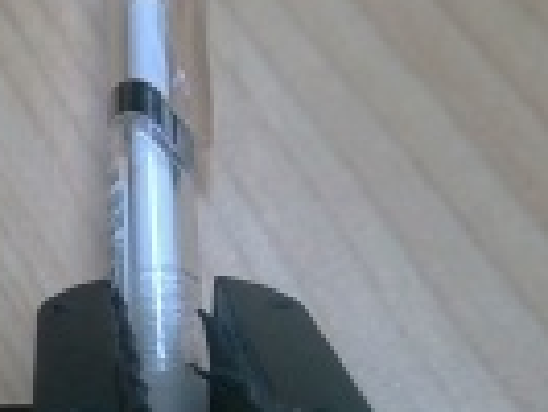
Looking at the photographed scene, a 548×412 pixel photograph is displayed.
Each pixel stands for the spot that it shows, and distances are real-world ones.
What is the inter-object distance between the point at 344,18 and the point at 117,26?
0.126 ft

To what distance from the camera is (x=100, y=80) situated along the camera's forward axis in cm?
13.9

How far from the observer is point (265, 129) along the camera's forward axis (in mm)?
138

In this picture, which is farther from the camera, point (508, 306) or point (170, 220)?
point (508, 306)

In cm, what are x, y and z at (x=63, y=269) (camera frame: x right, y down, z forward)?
(-3.0, 0.9, 12.4)

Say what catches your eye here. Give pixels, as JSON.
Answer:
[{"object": "clear pen", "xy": [154, 100]}]

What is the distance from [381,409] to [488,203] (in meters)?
0.035

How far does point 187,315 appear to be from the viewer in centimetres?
9.7

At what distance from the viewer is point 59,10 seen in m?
0.145

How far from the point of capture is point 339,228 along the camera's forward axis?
0.131 meters

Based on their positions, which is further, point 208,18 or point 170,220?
point 208,18

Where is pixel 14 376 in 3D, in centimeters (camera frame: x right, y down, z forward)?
(-3.5, 2.3, 11.5)

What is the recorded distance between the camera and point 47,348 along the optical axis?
0.267 ft

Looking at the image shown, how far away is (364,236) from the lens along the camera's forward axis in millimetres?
131

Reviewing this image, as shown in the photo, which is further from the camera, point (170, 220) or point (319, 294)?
point (319, 294)

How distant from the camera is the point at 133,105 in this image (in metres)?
0.114

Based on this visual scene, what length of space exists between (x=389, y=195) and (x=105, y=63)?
0.156 feet
